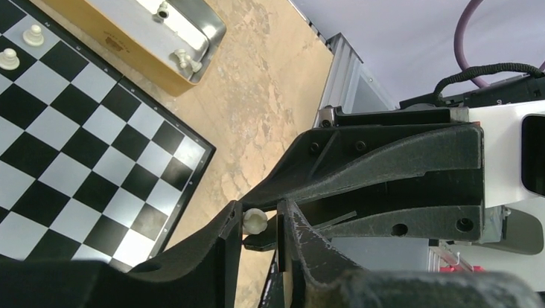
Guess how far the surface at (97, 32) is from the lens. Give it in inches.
13.7 in
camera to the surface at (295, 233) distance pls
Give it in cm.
10.0 cm
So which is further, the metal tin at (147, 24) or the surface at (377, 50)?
the surface at (377, 50)
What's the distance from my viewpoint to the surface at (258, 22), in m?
0.553 m
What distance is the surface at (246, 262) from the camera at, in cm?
45.0 cm
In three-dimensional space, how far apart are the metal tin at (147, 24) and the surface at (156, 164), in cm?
18.2 cm
